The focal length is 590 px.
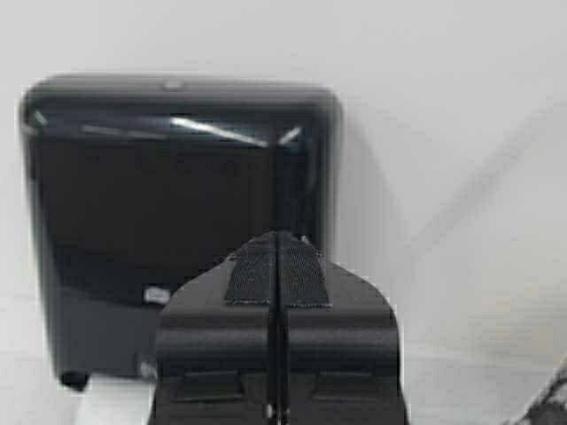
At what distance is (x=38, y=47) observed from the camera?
67.5 centimetres

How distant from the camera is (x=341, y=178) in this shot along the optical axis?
66.8 cm

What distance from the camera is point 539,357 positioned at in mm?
707

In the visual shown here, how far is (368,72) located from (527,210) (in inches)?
9.08

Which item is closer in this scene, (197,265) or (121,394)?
(197,265)

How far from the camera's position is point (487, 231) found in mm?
664

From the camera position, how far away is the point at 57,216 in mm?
550

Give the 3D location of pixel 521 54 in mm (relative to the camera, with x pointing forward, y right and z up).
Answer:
(591, 236, 176)

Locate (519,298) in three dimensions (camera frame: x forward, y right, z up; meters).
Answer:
(0.686, 0.272, -0.081)

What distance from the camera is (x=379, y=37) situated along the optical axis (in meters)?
0.61

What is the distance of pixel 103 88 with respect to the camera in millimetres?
539

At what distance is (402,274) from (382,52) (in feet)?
0.84

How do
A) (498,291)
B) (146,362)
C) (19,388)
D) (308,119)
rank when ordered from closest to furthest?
(308,119)
(146,362)
(498,291)
(19,388)

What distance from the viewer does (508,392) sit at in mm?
723

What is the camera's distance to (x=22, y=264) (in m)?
0.80

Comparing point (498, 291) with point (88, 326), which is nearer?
point (88, 326)

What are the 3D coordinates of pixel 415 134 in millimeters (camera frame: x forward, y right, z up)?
(639, 140, 103)

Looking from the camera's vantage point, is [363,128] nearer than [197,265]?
No

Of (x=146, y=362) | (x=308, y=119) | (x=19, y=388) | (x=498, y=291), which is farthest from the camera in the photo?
(x=19, y=388)

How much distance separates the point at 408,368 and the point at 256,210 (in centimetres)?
34.2

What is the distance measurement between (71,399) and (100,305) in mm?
261

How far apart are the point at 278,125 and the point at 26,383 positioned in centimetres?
54.3

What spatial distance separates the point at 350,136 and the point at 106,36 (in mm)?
293
